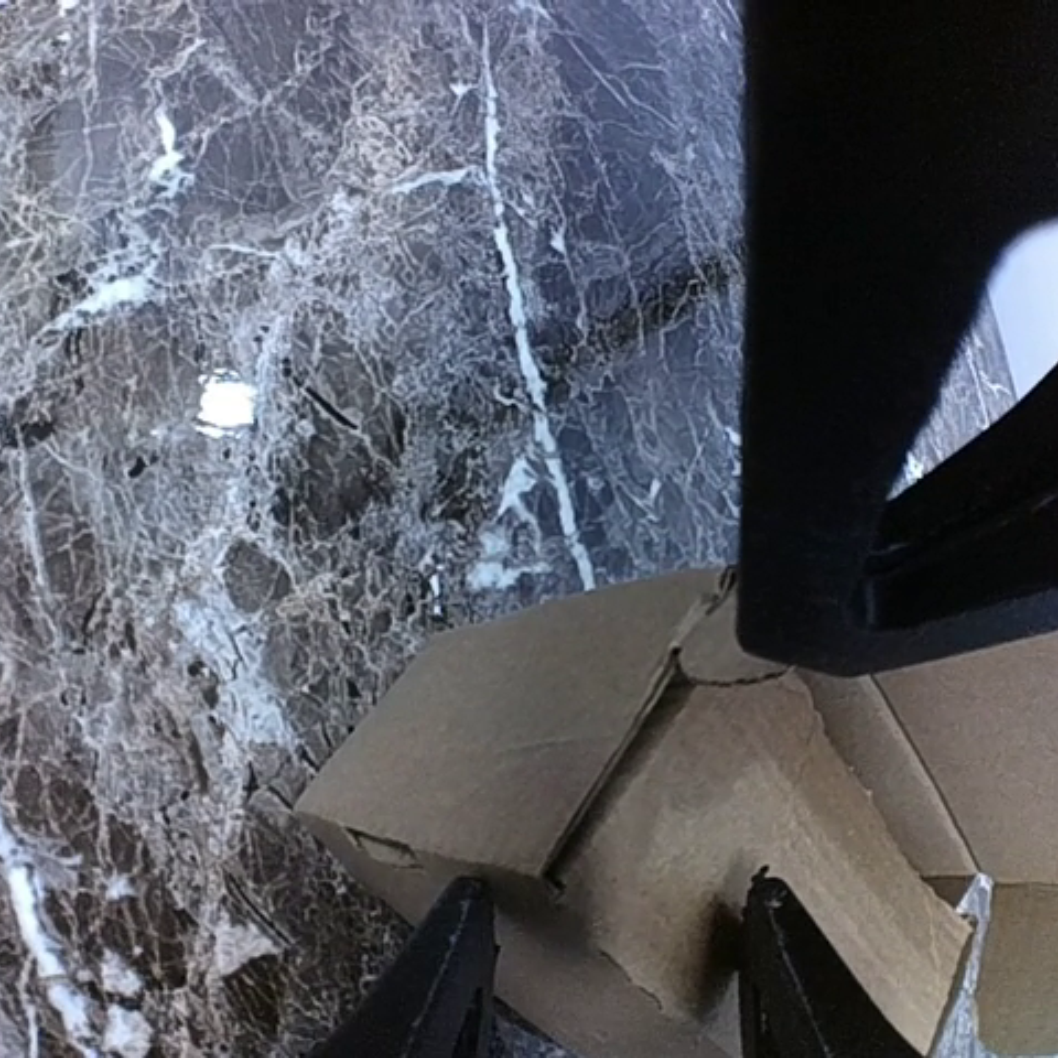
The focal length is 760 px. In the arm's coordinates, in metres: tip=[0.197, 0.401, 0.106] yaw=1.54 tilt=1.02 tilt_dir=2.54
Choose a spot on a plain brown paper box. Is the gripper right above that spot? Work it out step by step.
Plain brown paper box: at (589, 754)
Spot straight below the gripper: (619, 914)
Error right in the image: about -0.008 m
Error up in the image: about 0.023 m
Image right, in the arm's axes = (cos(yaw), sin(yaw)) = (cos(1.54), sin(1.54)) = (0.031, 1.000)
Image up, in the arm's axes = (-sin(yaw), cos(yaw)) = (-1.000, 0.031)
Move = error right * image right + error up * image up = -0.008 * (0.031, 1.000) + 0.023 * (-1.000, 0.031) = (-0.023, -0.007) m
Goal = tip + move = (0.197, 0.401) + (-0.023, -0.007) = (0.174, 0.394) m
Distance to move = sqrt((-0.023)^2 + (-0.007)^2) = 0.024 m
Lined up (within 0.02 m)? 0.024 >= 0.02, so no
